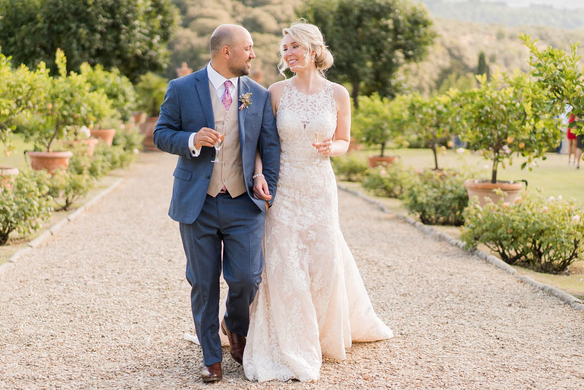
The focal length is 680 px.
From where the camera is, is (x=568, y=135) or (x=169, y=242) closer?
(x=169, y=242)

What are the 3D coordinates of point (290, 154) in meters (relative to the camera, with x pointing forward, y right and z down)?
(3.78, -0.01, -0.23)

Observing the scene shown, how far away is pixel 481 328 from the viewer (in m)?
4.63

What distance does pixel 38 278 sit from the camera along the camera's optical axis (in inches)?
228

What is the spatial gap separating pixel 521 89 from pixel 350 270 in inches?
194

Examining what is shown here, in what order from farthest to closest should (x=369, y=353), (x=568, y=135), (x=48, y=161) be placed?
(x=568, y=135) → (x=48, y=161) → (x=369, y=353)

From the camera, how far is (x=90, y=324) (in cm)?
460

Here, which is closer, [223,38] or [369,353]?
[223,38]

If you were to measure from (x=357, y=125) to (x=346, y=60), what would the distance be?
730 cm

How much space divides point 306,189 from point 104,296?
233 cm

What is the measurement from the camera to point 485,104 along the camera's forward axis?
827 cm

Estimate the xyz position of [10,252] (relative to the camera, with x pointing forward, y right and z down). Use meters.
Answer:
(6.67, -2.78, 0.57)

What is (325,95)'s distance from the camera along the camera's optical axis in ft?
12.4

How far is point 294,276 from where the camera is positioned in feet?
12.2

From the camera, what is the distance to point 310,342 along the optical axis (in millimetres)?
3744

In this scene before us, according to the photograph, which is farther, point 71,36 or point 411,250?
point 71,36

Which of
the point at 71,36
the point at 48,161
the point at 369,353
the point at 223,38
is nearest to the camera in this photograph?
the point at 223,38

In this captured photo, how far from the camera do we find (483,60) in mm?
30504

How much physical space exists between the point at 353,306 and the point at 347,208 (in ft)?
20.6

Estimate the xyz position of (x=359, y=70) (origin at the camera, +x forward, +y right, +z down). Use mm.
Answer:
(21129, 2083, -3859)

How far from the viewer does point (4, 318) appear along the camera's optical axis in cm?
466

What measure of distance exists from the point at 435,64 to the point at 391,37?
23.3m

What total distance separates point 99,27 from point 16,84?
10.5 m
